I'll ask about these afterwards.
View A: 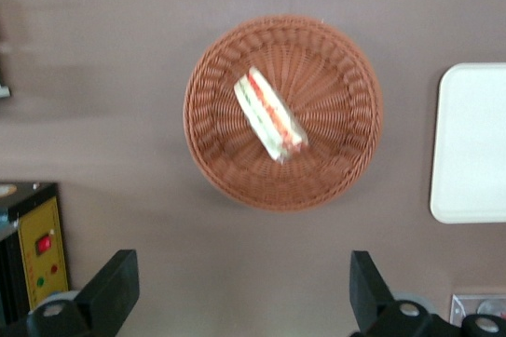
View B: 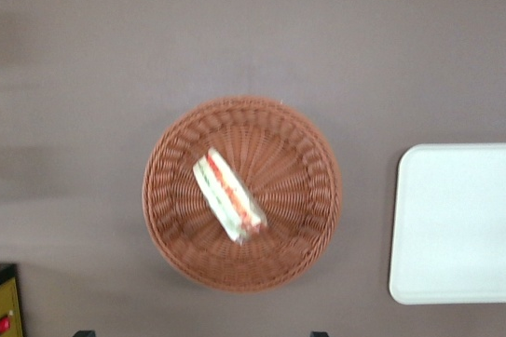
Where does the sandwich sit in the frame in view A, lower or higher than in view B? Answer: higher
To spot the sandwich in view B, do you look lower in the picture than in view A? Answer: yes
